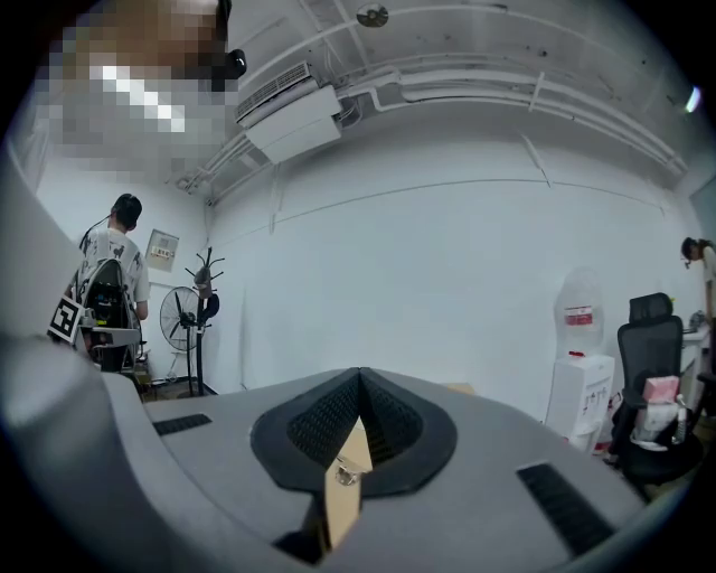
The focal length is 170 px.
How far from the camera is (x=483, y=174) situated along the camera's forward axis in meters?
1.028

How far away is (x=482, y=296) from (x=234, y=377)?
8.317 ft

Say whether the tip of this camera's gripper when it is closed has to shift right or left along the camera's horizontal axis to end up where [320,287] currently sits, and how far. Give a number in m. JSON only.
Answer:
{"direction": "left", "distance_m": 0.310}

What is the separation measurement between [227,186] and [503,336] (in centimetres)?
396.2

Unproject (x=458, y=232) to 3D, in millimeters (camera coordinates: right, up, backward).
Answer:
(677, 362, -1042)

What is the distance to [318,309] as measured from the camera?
1.306 meters

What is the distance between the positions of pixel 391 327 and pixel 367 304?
22.4 centimetres

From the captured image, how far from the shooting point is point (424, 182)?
3.903 feet

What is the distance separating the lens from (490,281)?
0.918 meters

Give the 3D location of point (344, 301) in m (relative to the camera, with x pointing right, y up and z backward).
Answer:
(-0.118, -0.125, -1.241)

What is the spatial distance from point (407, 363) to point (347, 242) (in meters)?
0.990

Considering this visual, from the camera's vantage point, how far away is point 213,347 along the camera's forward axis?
1.790 meters

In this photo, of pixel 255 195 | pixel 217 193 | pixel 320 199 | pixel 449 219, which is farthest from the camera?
pixel 217 193

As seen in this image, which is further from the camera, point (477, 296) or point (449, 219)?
point (449, 219)

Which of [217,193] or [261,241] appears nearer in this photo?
[261,241]

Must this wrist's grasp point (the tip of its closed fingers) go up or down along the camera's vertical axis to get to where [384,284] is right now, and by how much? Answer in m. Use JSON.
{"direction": "up", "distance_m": 0.052}

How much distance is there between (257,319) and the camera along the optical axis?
5.040 ft

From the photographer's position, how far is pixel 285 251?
61.15 inches

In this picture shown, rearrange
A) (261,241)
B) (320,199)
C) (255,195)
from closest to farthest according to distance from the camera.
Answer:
(320,199), (261,241), (255,195)

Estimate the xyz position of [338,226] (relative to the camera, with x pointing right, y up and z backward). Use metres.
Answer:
(-0.182, 0.494, -1.383)

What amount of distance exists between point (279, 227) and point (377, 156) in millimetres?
1245

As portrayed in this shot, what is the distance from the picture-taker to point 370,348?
1110mm

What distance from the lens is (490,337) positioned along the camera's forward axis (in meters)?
0.861

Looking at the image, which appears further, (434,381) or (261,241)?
(261,241)

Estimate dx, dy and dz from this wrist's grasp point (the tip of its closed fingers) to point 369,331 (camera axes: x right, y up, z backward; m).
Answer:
(0.075, -0.271, -1.026)

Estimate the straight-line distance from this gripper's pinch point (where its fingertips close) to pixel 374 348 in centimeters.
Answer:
107.1

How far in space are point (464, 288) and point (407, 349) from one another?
21.12 inches
